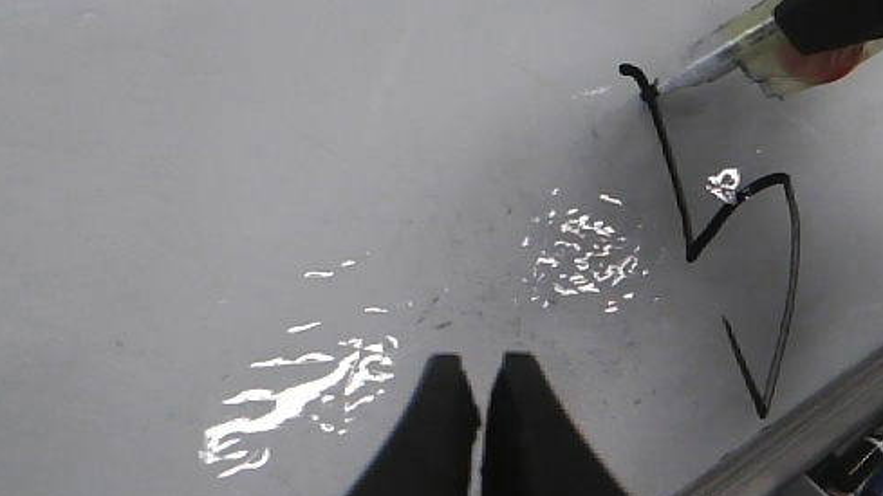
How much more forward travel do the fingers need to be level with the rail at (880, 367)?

Approx. 20.4cm

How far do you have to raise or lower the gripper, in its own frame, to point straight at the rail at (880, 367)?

Down by 12.6cm

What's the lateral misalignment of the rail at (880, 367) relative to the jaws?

Right by 16.0cm

